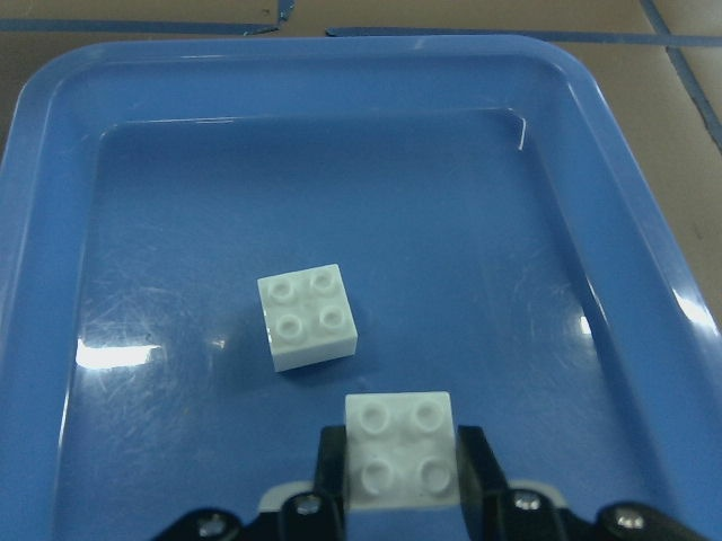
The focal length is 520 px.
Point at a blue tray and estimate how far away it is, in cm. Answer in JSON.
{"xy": [459, 169], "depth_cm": 26.4}
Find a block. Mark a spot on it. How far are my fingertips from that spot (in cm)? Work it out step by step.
Where the fingertips would meet: pixel (401, 459), depth ≈ 16.0 cm
Block: pixel (307, 310), depth ≈ 19.7 cm
Forward = object depth − fingertip depth = 19.7 − 16.0 = 3.7 cm
Right of the fingertips ≈ -3.3 cm
Down from the fingertips ≈ -4.3 cm
Total distance = √(forward² + right² + down²) = √(3.7² + (-3.3)² + (-4.3)²) = 6.6 cm
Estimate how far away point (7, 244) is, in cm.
19.1
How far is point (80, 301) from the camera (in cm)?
21.4
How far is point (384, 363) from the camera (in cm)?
21.1
